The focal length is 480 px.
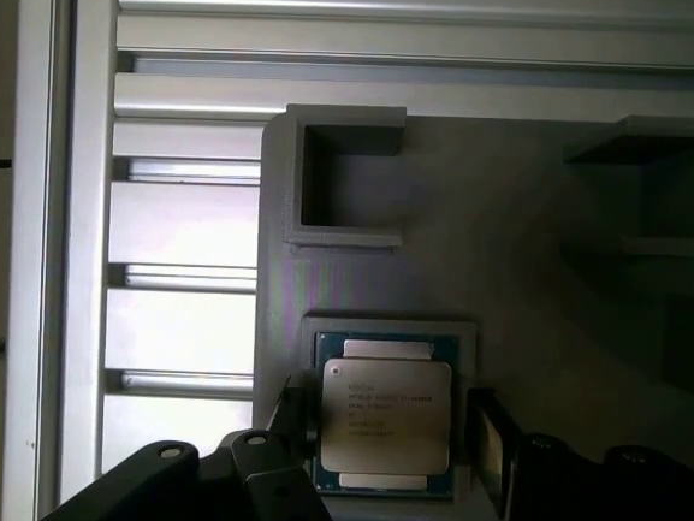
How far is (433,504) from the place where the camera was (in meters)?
0.156

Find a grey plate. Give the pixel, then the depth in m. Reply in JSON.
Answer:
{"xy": [541, 314], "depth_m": 0.167}

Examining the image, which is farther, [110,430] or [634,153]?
[110,430]

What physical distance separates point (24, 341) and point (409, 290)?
143 millimetres

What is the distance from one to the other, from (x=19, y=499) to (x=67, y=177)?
12.2 centimetres

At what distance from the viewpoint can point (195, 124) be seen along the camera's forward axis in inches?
6.88

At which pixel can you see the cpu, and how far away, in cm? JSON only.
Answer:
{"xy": [386, 415], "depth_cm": 15.4}

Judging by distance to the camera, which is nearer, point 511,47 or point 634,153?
point 634,153

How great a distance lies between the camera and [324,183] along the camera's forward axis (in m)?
0.166

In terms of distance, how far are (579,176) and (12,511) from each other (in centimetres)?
24.1

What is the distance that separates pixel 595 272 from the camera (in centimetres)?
16.7

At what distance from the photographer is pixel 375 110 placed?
0.132 metres

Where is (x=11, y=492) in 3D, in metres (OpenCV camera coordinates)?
(-0.125, 0.087, 0.177)

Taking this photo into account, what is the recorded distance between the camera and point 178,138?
0.175 metres

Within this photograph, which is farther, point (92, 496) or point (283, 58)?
point (283, 58)

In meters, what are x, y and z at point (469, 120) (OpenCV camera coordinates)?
(0.044, -0.050, 0.168)

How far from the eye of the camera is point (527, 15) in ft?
0.564

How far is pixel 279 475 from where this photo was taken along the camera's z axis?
9.2cm

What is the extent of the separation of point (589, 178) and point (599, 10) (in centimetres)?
6.3
